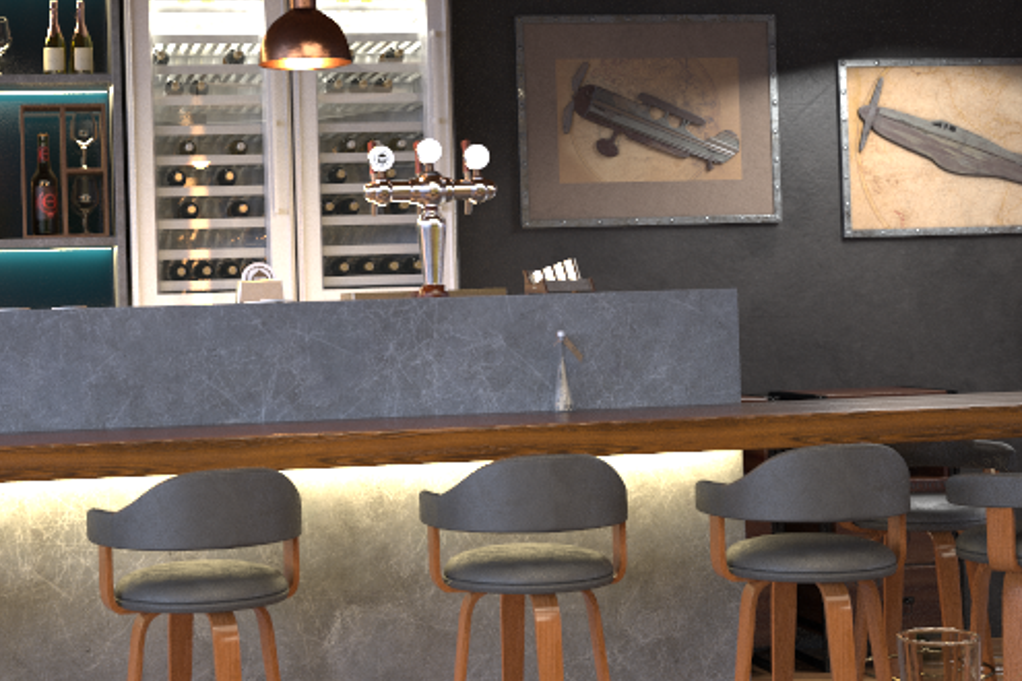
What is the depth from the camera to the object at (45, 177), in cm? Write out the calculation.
Edge pixels: (41, 132), (45, 235)
Actual size across the line of sight ≈ 36.9 cm
Size in the image = √((45 − 41)² + (235 − 132)²) = 103 px
Focal length ≈ 1830 px
Depth = focal length × actual size ÷ size in the image = 1830 × 36.9 ÷ 103 = 655.6 cm
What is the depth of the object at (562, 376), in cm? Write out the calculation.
Edge pixels: (564, 330), (559, 413)
Actual size across the line of sight ≈ 21.2 cm
Size in the image = √((564 − 559)² + (413 − 330)²) = 83 px
Depth = focal length × actual size ÷ size in the image = 1830 × 21.2 ÷ 83 = 467.4 cm
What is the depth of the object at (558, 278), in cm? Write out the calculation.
Edge pixels: (524, 287), (592, 285)
Actual size across the line of sight ≈ 18.3 cm
Size in the image = √((592 − 524)² + (287 − 285)²) = 68 px
Depth = focal length × actual size ÷ size in the image = 1830 × 18.3 ÷ 68 = 492.5 cm
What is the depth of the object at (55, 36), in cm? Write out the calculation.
Edge pixels: (54, 0), (54, 74)
Actual size across the line of sight ≈ 26.7 cm
Size in the image = 74 − 0 = 74 px
Depth = focal length × actual size ÷ size in the image = 1830 × 26.7 ÷ 74 = 660.3 cm
